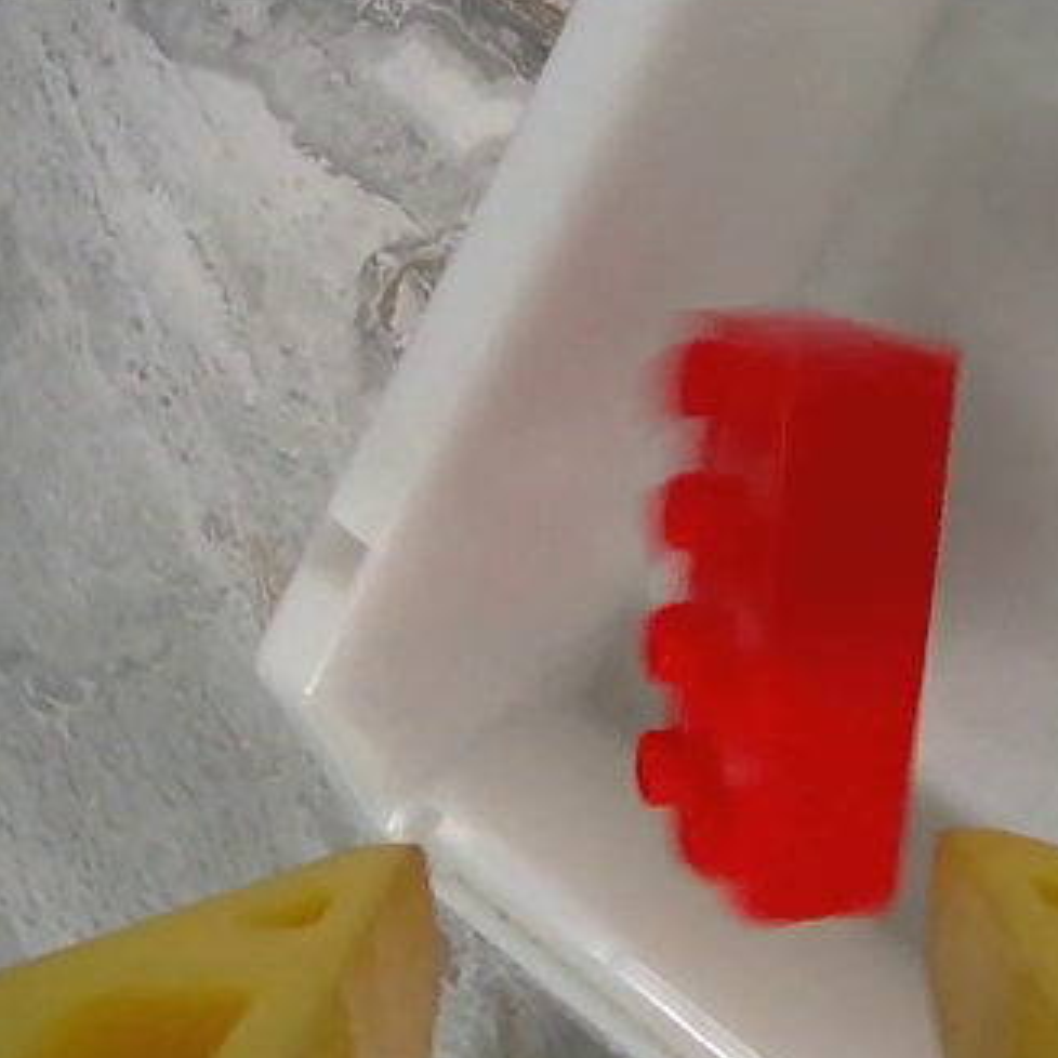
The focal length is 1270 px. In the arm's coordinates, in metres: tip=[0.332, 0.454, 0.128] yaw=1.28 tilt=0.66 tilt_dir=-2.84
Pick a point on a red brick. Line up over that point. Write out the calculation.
Red brick: pixel (803, 621)
Going straight down, the gripper lands at: (849, 789)
Error right in the picture: about -0.002 m
Error up in the picture: about 0.018 m
Picture right, in the arm's axes = (cos(yaw), sin(yaw)) = (cos(1.28), sin(1.28)) = (0.287, 0.958)
Picture up, in the arm's axes = (-sin(yaw), cos(yaw)) = (-0.958, 0.287)
Move = error right * picture right + error up * picture up = -0.002 * (0.287, 0.958) + 0.018 * (-0.958, 0.287) = (-0.018, 0.003) m
Target = tip + move = (0.332, 0.454) + (-0.018, 0.003) = (0.314, 0.457) m
Distance to move = sqrt((-0.018)^2 + 0.003^2) = 0.018 m
Lined up before moving (within 0.02 m)? 0.018 < 0.02, so yes
